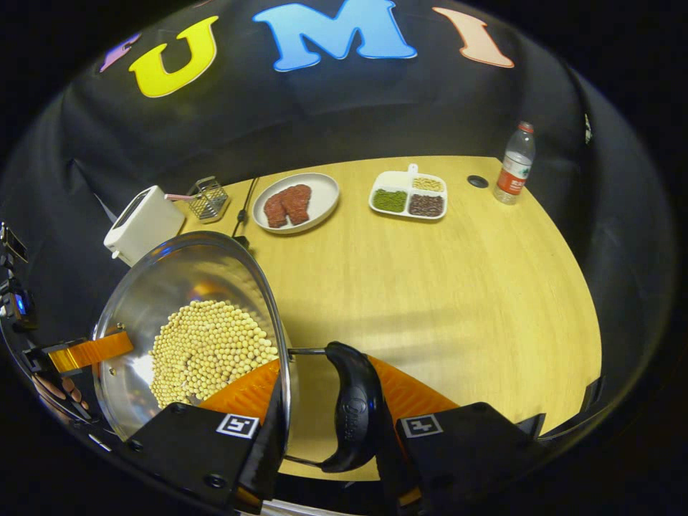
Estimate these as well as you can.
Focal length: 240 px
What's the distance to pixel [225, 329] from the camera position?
Somewhere near 192 millimetres.
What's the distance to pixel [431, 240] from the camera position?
Somewhere near 393 millimetres.
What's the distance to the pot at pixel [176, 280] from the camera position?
Somewhere near 207 millimetres.
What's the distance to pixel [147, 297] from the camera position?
Somewhere near 197 millimetres.
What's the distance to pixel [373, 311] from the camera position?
Somewhere near 330 millimetres.
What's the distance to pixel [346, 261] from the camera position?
Somewhere near 397 millimetres.
